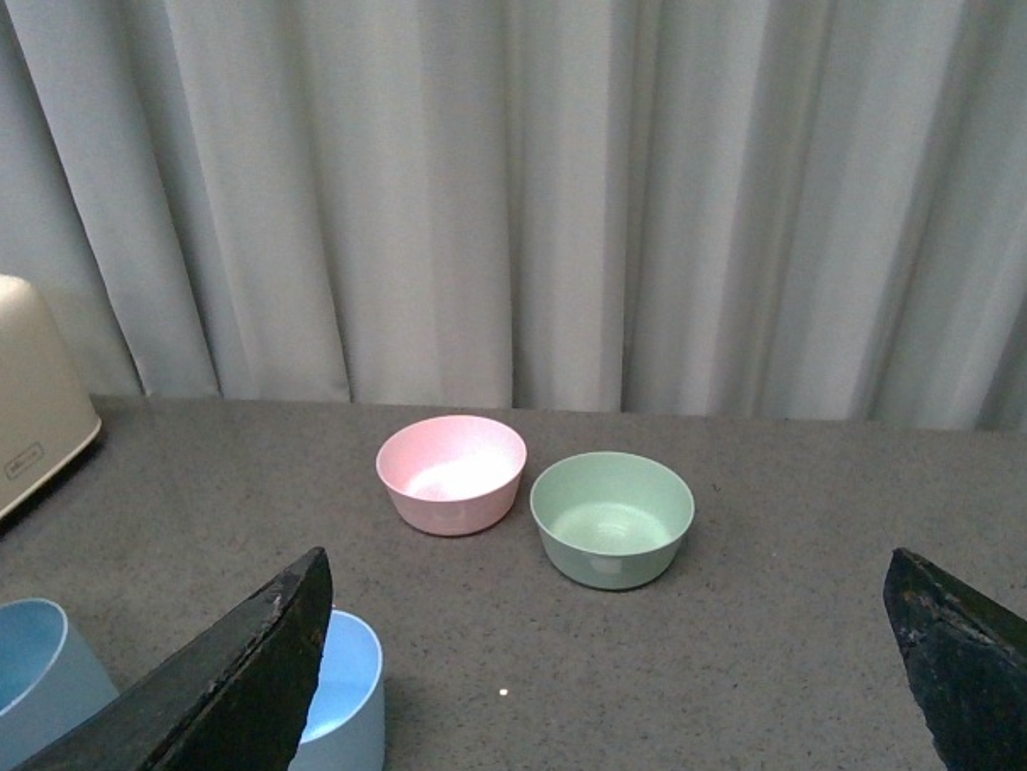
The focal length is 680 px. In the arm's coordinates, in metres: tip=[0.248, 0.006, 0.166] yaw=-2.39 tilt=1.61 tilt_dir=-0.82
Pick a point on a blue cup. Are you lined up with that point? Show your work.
Blue cup: pixel (55, 685)
Going straight down, the gripper lands: below the picture
Offset right in the picture: about -0.233 m
Offset up in the picture: about 0.132 m
Picture right, in the arm's axes = (cos(yaw), sin(yaw)) = (cos(-2.39), sin(-2.39)) = (-0.731, -0.683)
Picture up, in the arm's axes = (-sin(yaw), cos(yaw)) = (0.683, -0.731)
Move = offset right * picture right + offset up * picture up = -0.233 * (-0.731, -0.683) + 0.132 * (0.683, -0.731) = (0.260, 0.063) m
New position = tip + move = (0.248, 0.006) + (0.260, 0.063) = (0.508, 0.069) m
Distance to move = sqrt(0.260^2 + 0.063^2) = 0.268 m
Lined up (within 0.02 m)? 0.268 >= 0.02, so no
